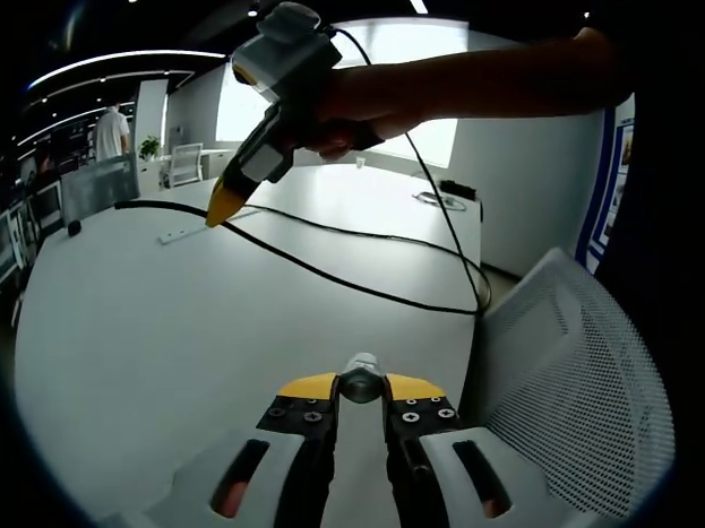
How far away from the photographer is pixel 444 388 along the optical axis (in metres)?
0.217

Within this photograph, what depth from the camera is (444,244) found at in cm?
58.1

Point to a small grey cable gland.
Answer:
(359, 378)

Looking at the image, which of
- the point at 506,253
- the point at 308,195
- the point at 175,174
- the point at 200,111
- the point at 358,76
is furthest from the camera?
the point at 200,111

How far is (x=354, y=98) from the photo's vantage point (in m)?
0.142

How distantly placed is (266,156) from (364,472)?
0.252m

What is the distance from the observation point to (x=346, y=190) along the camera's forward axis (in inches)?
38.31

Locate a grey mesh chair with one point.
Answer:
(559, 368)

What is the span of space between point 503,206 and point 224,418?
256.4 cm

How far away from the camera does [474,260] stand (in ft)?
1.717

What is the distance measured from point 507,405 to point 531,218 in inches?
95.37

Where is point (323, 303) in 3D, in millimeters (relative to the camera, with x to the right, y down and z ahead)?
(-40, 53, 319)

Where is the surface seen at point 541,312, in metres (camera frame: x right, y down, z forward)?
(0.224, 0.057, 0.215)

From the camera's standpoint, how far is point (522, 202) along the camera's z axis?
6.171ft

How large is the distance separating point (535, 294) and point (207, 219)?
373 millimetres

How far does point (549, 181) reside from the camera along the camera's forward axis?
64.19 inches

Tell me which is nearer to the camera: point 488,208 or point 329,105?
point 329,105

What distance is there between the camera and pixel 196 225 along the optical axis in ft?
1.593
